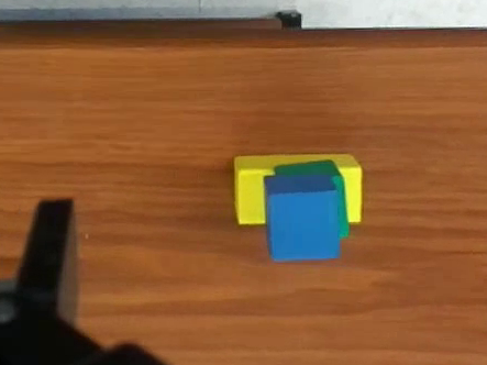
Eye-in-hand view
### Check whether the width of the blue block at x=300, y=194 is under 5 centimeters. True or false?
True.

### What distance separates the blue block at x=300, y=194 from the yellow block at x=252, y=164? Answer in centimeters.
5.6 centimeters.

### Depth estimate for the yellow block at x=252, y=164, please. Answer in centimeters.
40.9 centimeters.

